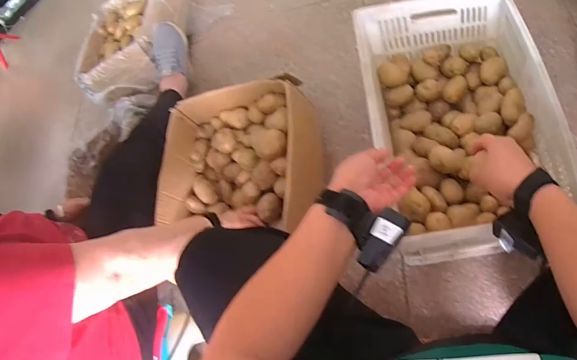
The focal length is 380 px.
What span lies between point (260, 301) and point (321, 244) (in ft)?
0.283

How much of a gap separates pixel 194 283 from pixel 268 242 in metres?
0.111

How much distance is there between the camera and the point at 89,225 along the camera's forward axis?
2.434 feet

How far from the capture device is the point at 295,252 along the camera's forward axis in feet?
1.240

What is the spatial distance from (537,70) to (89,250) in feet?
2.404

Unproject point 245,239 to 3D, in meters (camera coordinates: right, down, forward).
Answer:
(-0.056, 0.075, 0.479)

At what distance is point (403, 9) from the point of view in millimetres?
659

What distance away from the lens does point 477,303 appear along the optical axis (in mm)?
654

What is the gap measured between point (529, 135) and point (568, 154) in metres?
0.135

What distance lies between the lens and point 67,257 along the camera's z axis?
0.422m

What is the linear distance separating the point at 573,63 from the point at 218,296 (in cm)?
96.8

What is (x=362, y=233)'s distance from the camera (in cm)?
39.8

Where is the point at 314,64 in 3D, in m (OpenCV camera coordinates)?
(0.063, -0.322, 1.015)

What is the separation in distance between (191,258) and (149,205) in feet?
1.196

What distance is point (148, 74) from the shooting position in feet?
3.842

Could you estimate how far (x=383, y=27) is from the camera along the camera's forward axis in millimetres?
698

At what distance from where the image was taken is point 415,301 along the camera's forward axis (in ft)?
2.326

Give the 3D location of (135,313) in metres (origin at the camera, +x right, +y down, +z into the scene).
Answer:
(-0.268, 0.215, 0.575)
